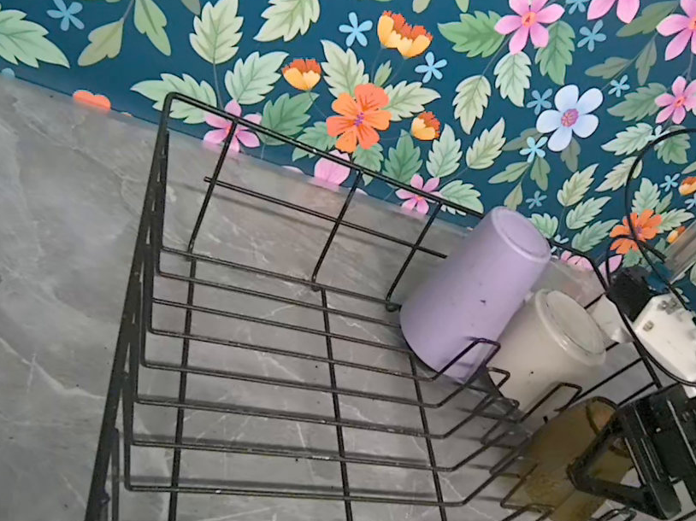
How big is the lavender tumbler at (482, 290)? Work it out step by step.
Physical span ≈ 14.3 cm
Edge pixels: (420, 358), (538, 231)
Apparent span = √((538 - 420)² + (358 - 231)²) = 173 px
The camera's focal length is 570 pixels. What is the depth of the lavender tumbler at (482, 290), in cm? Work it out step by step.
Depth = focal length × physical span / apparent span = 570 × 14.3 / 173 = 47.1 cm
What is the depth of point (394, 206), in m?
0.740
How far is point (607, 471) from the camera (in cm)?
40.2
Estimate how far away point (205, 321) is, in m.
0.439
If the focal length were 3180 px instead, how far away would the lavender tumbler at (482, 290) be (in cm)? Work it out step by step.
Depth = focal length × physical span / apparent span = 3180 × 14.3 / 173 = 262.9 cm
